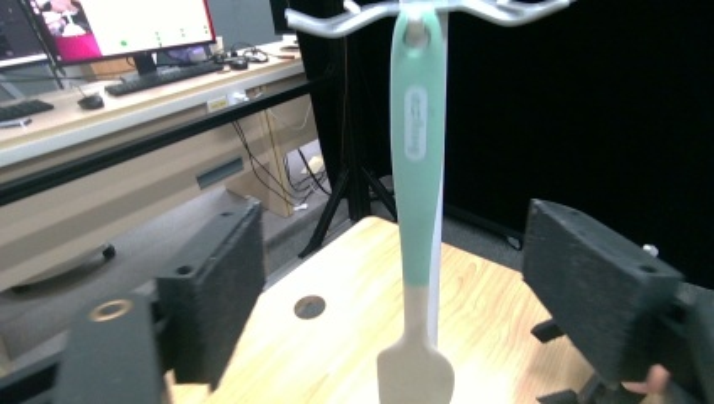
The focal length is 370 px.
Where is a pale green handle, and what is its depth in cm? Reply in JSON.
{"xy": [418, 96], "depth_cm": 11.7}
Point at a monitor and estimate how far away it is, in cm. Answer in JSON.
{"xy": [93, 29], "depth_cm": 133.7}
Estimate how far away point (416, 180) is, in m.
0.136
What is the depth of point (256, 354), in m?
0.499
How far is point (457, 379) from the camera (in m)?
0.438
